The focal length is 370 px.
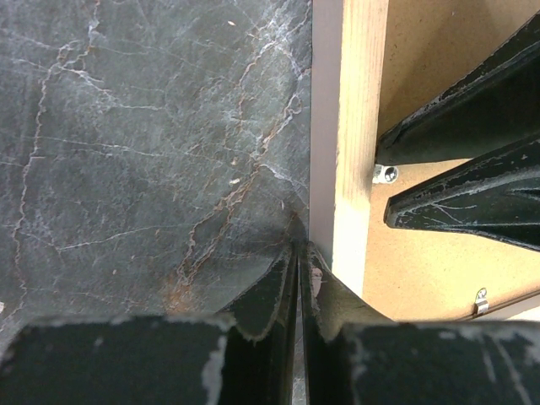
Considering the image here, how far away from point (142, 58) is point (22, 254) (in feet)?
0.23

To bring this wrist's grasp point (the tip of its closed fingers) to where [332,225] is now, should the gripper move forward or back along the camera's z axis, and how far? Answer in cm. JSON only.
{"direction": "back", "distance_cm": 1.9}

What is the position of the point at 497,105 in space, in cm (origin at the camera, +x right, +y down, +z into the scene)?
(7.1, -3.0, 10.7)

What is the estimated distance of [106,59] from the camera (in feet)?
0.35

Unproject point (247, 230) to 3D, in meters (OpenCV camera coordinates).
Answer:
(-0.008, 0.011, 0.141)

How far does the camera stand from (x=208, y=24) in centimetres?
11.0

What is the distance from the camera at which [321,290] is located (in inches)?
3.59

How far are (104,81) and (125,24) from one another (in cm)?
1.7

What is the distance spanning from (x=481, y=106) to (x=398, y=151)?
0.097 ft

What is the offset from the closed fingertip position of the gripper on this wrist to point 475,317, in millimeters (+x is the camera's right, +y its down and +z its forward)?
(107, 47, 50)

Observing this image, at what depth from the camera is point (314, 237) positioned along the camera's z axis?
0.15 meters

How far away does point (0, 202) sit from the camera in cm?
11.1

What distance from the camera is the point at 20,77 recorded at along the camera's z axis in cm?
10.1

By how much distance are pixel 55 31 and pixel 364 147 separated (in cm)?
9.3

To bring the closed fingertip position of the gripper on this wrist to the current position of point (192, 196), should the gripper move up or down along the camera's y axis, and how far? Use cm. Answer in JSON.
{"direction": "up", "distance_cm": 2.1}

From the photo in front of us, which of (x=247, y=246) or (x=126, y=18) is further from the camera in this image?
(x=247, y=246)

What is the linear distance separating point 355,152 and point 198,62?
5.7cm

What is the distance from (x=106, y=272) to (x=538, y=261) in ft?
0.74

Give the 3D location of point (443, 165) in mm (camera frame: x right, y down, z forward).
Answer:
(74, -16, 150)

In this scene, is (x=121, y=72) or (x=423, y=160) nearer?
(x=121, y=72)

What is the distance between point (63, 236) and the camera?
0.12 m

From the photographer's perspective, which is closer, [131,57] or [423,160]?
[131,57]

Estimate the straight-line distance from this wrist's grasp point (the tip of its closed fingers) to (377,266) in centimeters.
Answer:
3.9

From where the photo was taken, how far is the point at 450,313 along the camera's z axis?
19.2 centimetres

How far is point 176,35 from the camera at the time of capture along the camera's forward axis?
10.9cm
